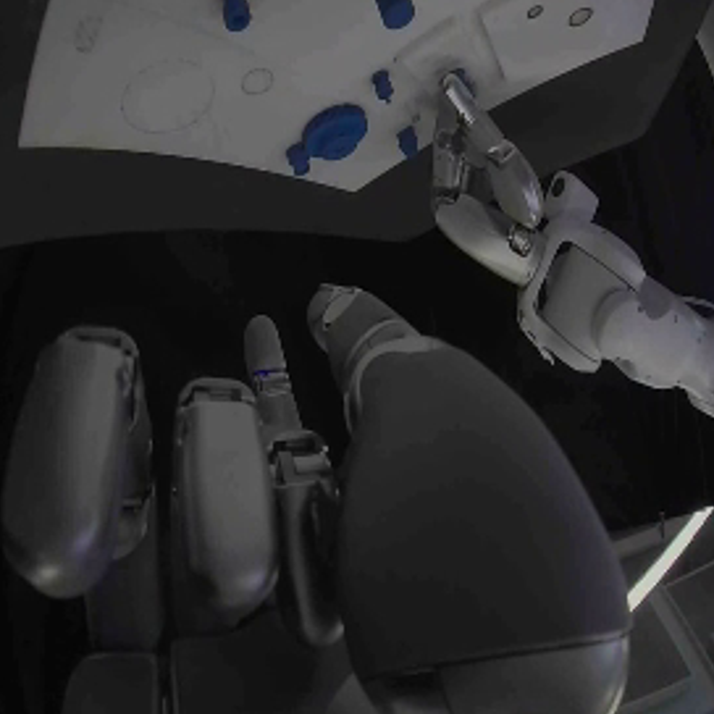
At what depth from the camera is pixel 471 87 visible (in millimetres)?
297

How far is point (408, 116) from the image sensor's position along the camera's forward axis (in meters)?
0.331

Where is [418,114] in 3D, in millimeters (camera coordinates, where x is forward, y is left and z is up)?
(323, -62, 196)

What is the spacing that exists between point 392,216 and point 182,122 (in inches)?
18.23

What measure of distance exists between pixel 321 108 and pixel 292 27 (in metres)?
0.106

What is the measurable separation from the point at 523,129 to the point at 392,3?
0.385m

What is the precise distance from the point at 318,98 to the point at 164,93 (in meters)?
0.122

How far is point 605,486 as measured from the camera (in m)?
1.014

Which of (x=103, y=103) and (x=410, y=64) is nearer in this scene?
(x=103, y=103)

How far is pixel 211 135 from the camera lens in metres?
0.248

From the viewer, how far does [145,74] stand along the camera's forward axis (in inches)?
6.49

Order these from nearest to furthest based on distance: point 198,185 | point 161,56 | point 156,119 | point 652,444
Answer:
point 161,56
point 156,119
point 198,185
point 652,444

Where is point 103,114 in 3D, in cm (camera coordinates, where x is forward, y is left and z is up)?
(17.2, 16.0, 12.8)

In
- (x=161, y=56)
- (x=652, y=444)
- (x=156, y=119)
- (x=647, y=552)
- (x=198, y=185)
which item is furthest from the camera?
(x=647, y=552)

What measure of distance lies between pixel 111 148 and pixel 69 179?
0.156 ft

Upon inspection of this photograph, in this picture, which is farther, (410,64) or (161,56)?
(410,64)

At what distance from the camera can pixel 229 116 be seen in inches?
9.36

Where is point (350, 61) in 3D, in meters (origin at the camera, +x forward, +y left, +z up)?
(0.230, 0.004, 0.177)

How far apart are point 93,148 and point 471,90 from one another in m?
0.328

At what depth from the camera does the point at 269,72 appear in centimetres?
21.2

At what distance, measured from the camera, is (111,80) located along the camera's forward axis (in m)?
0.153

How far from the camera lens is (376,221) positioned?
2.099ft
